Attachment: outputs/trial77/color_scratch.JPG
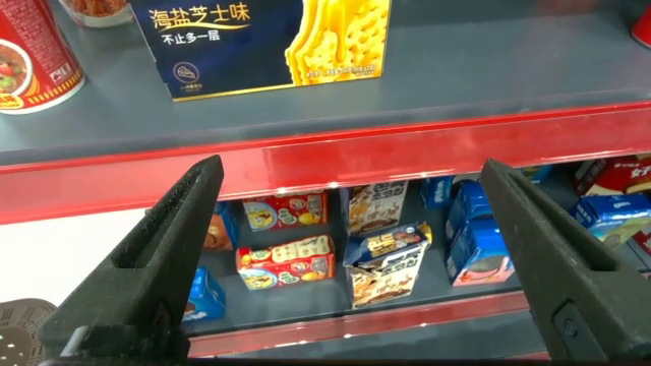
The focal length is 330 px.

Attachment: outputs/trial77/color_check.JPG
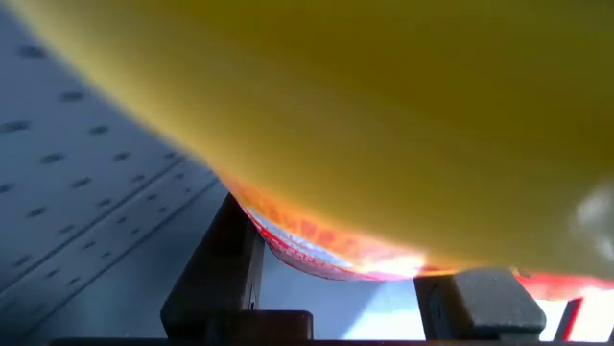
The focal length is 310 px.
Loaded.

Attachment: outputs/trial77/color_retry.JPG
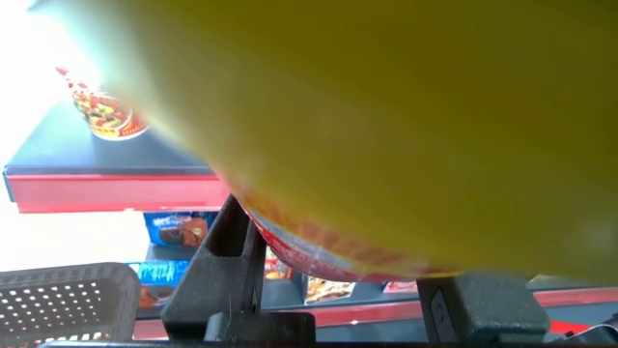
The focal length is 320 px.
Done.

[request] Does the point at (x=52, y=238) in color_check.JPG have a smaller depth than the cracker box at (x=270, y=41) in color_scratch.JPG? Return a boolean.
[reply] True
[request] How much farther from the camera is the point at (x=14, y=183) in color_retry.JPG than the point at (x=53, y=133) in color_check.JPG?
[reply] 15.2 cm
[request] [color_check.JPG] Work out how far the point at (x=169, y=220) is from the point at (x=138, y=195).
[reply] 4.5 cm
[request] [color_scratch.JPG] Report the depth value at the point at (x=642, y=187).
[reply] 64.0 cm
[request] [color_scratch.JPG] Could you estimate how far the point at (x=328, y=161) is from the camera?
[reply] 23.3 cm
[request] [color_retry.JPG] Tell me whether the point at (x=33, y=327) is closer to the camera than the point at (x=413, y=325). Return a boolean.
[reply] True
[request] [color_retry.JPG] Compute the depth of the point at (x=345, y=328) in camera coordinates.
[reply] 67.3 cm
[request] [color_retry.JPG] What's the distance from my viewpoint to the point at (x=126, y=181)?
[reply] 31.7 cm
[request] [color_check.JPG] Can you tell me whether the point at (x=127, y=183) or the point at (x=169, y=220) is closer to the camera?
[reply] The point at (x=127, y=183)
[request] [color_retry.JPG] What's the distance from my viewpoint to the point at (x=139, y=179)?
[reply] 31.9 cm
